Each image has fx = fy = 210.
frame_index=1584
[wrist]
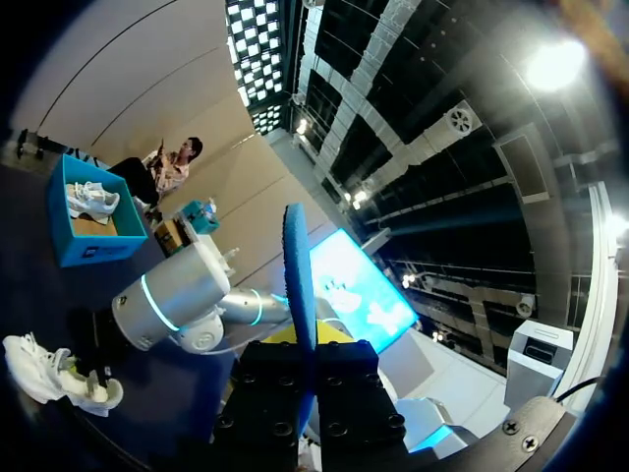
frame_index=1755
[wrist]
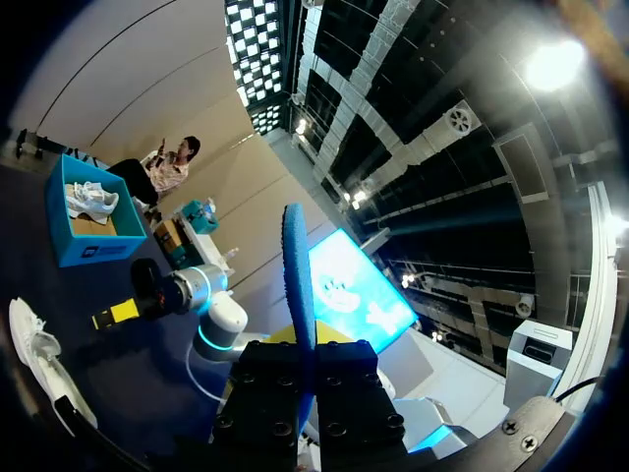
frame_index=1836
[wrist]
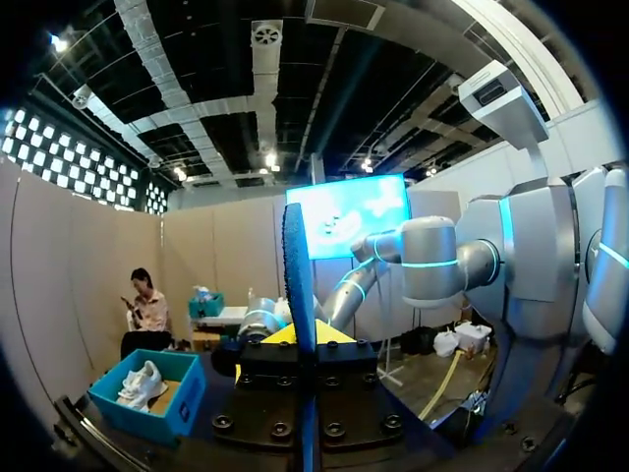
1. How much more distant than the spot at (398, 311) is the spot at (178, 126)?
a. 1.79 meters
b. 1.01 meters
a
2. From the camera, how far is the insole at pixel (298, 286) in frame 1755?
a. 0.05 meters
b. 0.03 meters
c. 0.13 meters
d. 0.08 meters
d
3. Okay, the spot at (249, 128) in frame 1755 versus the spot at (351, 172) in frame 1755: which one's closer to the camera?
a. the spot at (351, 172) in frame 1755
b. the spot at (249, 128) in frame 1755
b
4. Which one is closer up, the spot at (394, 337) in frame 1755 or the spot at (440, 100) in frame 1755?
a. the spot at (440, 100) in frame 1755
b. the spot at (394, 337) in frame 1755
b
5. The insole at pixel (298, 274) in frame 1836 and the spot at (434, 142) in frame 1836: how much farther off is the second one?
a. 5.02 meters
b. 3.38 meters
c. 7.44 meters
a
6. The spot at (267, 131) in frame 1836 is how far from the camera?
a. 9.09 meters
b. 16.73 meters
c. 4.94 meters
c
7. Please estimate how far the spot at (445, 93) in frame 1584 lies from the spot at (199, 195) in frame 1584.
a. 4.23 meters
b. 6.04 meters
a
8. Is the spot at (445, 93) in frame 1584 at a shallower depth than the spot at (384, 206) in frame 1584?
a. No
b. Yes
b
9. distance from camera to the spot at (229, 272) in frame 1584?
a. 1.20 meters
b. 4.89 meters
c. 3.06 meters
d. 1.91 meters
d
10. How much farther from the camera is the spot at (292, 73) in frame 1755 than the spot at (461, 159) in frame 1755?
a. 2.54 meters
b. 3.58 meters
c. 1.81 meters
c
